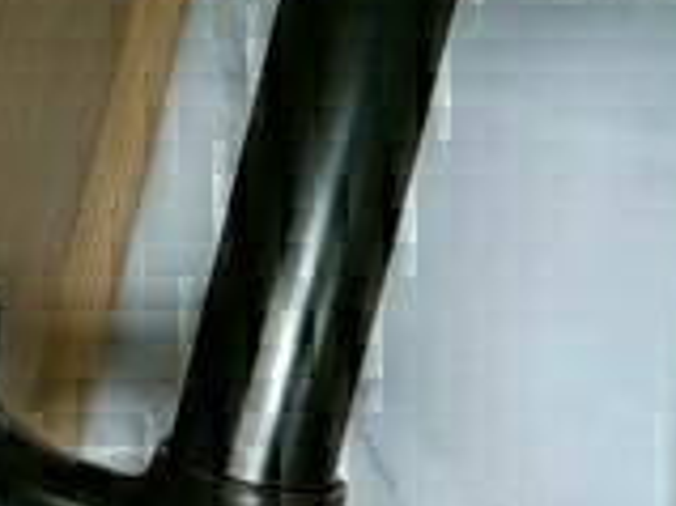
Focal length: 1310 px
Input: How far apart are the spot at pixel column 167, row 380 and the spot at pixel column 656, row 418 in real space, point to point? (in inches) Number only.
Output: 3.2
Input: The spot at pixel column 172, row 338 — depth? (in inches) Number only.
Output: 8.9
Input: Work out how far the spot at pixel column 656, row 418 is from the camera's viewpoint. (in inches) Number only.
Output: 8.4
